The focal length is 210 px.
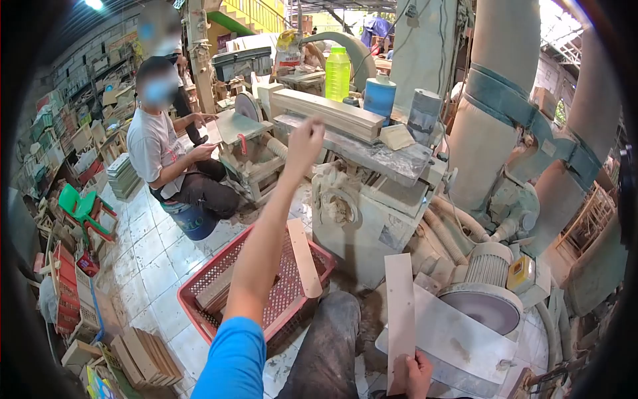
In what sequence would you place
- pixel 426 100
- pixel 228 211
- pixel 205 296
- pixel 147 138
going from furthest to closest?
pixel 228 211 > pixel 205 296 > pixel 147 138 > pixel 426 100

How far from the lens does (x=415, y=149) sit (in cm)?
52.4

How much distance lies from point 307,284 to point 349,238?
0.837 feet

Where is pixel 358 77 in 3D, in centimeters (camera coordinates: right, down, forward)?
(24.4, -84.5, 123.0)

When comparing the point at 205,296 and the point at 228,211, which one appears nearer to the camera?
the point at 205,296

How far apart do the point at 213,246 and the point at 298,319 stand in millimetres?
744

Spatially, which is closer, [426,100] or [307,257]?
[426,100]

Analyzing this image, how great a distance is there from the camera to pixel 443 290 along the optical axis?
458 mm

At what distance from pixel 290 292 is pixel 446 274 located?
2.549ft

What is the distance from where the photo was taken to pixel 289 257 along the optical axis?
1120mm

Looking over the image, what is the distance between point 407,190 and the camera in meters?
0.643

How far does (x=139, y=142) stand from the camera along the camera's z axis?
56.8cm

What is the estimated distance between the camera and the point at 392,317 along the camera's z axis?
396 mm

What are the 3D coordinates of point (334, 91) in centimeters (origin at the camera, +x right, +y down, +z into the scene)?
(4.1, -40.9, 70.7)

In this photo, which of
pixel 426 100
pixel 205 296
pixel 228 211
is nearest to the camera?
pixel 426 100

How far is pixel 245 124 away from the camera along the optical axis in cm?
103.6

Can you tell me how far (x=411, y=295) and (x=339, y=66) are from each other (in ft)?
2.436

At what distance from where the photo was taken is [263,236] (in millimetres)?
333

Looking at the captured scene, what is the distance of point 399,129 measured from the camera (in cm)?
54.0

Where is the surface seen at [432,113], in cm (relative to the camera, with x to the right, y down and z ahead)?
(31.9, -24.8, 49.7)

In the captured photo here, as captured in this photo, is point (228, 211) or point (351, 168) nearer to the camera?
point (351, 168)

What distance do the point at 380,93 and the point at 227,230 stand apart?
1.202 m

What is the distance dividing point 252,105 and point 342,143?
769mm
